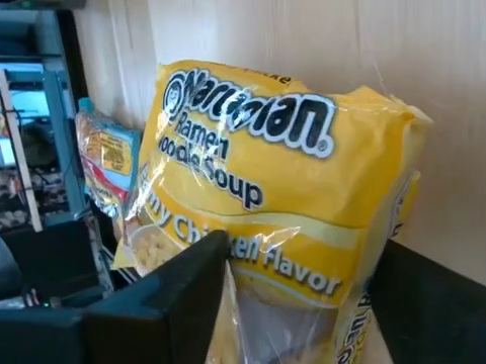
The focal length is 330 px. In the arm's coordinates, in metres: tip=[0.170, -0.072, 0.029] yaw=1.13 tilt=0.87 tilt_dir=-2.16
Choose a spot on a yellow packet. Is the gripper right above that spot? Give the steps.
Yellow packet: at (278, 192)
Spot straight below the gripper: (291, 242)
Gap right in the image ≈ 0.015 m (as if seen from straight overhead; perspective puts the point's pixel left of the landing spot)
Gap up in the image ≈ 0.024 m
Image right, in the arm's axes = (cos(yaw), sin(yaw)) = (cos(1.13), sin(1.13)) = (0.427, 0.904)
Image up, in the arm's axes = (-sin(yaw), cos(yaw)) = (-0.904, 0.427)
Move = gap right × image right + gap up × image up = 0.015 × (0.427, 0.904) + 0.024 × (-0.904, 0.427) = (-0.015, 0.024) m
Goal = tip + move = (0.170, -0.072) + (-0.015, 0.024) = (0.155, -0.048) m
Length of the move = √((-0.015)² + 0.024²) = 0.028 m
Lined up (within 0.02 m)? 0.028 ≥ 0.02, so no
